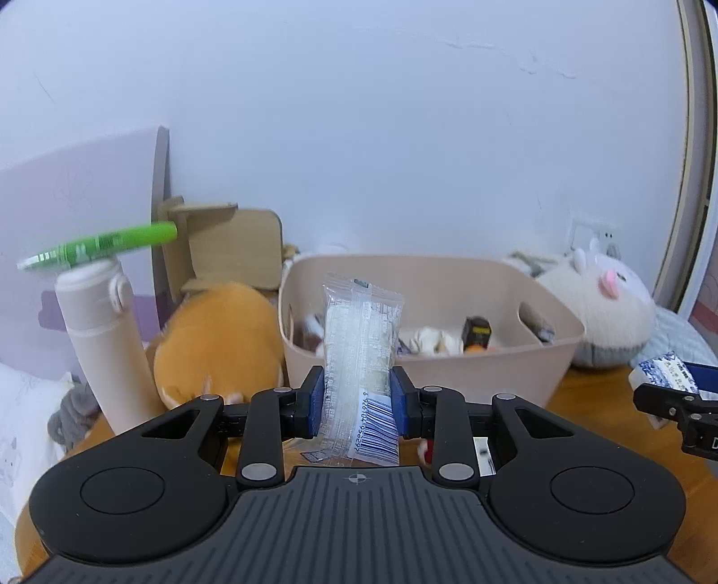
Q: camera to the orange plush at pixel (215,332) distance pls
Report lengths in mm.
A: 269 millimetres.
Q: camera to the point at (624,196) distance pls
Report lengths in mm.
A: 544 millimetres.
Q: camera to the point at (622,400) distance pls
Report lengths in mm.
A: 334 millimetres.
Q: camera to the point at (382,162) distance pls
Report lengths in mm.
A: 523 millimetres.
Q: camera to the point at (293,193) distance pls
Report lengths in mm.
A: 540 millimetres.
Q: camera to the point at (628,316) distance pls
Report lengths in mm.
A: 326 millimetres.
